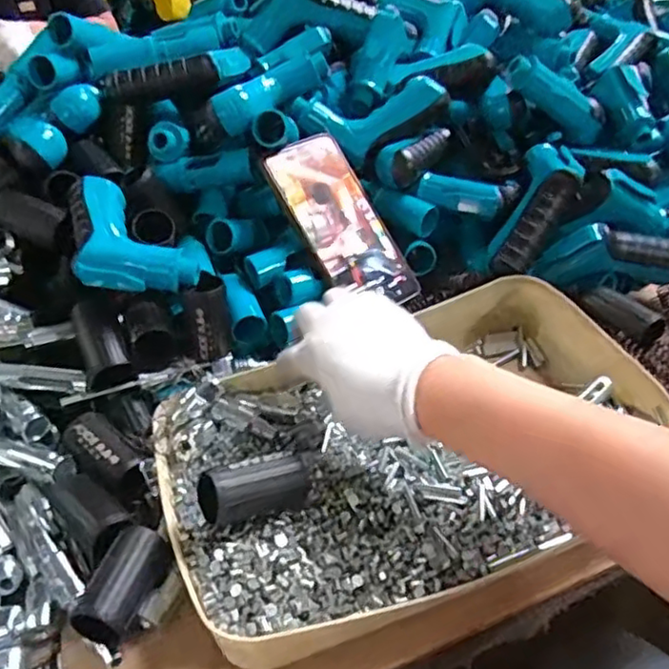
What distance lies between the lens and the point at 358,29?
64.8 centimetres

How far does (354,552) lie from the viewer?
1.275 feet

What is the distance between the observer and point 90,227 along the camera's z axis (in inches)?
19.24

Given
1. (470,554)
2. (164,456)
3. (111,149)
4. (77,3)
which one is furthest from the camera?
(77,3)

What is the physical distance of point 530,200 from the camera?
551mm

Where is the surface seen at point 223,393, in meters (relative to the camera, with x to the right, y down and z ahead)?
(-0.084, 0.045, 0.496)

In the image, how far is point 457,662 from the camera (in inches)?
15.35

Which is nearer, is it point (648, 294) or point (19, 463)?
point (19, 463)

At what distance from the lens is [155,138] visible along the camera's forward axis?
1.839 feet

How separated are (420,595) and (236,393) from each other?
0.218 metres

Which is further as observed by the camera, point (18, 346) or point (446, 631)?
point (18, 346)

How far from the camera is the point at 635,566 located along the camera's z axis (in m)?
0.313

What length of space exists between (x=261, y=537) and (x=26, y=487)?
0.194 m

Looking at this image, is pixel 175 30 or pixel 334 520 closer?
pixel 334 520

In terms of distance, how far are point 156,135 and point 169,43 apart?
4.38 inches

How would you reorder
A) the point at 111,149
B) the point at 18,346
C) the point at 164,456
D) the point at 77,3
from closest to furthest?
the point at 164,456 < the point at 18,346 < the point at 111,149 < the point at 77,3

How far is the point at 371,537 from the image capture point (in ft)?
1.295

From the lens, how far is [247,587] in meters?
0.369

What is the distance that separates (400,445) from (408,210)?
231 mm

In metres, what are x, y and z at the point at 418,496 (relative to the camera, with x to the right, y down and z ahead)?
(0.054, 0.104, 0.417)

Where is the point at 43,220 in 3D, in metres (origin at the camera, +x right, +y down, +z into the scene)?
(-0.242, -0.095, 0.542)

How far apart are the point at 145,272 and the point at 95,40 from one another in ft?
0.919

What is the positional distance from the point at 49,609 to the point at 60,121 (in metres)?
0.401
